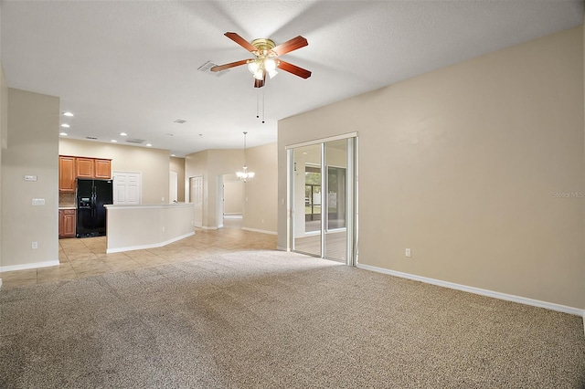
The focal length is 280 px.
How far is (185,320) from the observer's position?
2830 mm

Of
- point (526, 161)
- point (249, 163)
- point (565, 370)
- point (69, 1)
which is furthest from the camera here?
point (249, 163)

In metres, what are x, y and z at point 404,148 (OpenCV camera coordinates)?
(1.73, -0.71, 4.34)

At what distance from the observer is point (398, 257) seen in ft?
14.5

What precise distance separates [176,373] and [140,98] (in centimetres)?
474

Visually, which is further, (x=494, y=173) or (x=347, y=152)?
(x=347, y=152)

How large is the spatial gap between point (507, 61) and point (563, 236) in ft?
6.87

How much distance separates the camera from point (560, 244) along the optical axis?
3027 millimetres

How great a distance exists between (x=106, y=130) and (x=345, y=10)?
7.28 m

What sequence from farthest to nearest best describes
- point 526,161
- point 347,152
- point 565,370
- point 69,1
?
point 347,152 → point 526,161 → point 69,1 → point 565,370

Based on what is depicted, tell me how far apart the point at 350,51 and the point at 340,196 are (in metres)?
2.77

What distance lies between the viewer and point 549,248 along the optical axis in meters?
3.09

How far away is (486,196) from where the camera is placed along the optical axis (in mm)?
3523

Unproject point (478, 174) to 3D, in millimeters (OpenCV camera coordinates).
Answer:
(2370, -250, 3588)

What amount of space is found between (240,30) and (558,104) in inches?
138

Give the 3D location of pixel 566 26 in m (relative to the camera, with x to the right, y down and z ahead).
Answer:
(2.86, -1.75, 2.95)

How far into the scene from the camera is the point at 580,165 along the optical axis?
291 cm

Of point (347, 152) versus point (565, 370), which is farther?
point (347, 152)

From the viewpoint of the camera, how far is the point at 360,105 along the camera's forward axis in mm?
4934

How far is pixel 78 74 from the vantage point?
4094mm

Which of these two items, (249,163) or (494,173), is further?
(249,163)

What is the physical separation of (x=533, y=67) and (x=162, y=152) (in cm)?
1059

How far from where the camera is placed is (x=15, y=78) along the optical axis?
421 cm
